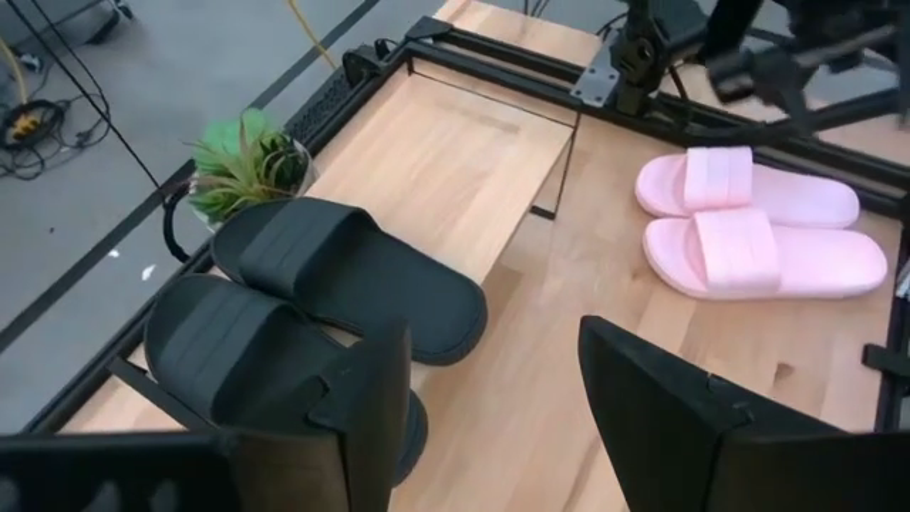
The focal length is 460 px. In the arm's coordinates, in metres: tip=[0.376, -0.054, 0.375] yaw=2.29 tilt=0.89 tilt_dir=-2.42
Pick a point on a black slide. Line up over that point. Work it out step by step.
Black slide: pixel (304, 248)
Where the gripper would land: (473, 488)
Offset right in the image ≈ -0.127 m
Offset up in the image ≈ 0.145 m
Image right, in the arm's axes = (cos(yaw), sin(yaw)) = (cos(2.29), sin(2.29)) = (-0.659, 0.752)
Image up, in the arm's axes = (-sin(yaw), cos(yaw)) = (-0.752, -0.659)
Move = offset right · image right + offset up · image up = -0.127 · (-0.659, 0.752) + 0.145 · (-0.752, -0.659) = (-0.025, -0.191) m
New position = tip + move = (0.376, -0.054) + (-0.025, -0.191) = (0.351, -0.245) m
Distance to move = √((-0.025)² + (-0.191)²) = 0.193 m
Lined up already (within 0.02 m)? 0.193 ≥ 0.02, so no
